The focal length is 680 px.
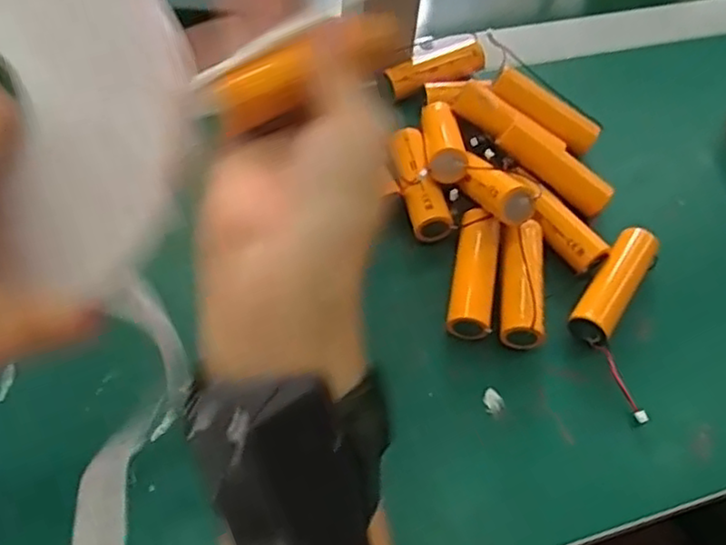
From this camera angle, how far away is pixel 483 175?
0.367 m

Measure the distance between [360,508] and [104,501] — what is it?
11.5 centimetres

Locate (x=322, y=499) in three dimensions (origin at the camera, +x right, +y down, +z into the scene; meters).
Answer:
(-0.010, 0.056, 0.168)

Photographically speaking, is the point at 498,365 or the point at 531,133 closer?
the point at 498,365

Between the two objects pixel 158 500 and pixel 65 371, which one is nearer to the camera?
pixel 158 500

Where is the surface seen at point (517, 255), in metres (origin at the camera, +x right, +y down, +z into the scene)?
(0.082, -0.009, 0.360)

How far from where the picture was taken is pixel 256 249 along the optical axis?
202 mm

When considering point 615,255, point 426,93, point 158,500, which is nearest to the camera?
point 158,500

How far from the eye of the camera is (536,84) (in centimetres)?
41.0

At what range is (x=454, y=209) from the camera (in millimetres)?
386

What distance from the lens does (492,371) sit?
346 millimetres

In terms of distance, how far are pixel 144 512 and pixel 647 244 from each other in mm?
293

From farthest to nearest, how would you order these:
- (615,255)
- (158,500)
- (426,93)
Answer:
(426,93) → (615,255) → (158,500)

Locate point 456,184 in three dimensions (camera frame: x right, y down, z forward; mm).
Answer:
(52, -48, 376)

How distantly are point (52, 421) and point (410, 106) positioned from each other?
27.5 cm

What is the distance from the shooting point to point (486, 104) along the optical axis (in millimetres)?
401

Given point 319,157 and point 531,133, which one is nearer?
point 319,157

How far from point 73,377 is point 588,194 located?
29.3cm

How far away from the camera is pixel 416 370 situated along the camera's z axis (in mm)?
343

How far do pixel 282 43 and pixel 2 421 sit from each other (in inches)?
8.62

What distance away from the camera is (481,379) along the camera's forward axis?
34.3cm

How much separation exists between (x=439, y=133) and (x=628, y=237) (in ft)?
0.406

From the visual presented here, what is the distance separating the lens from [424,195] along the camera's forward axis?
0.376m
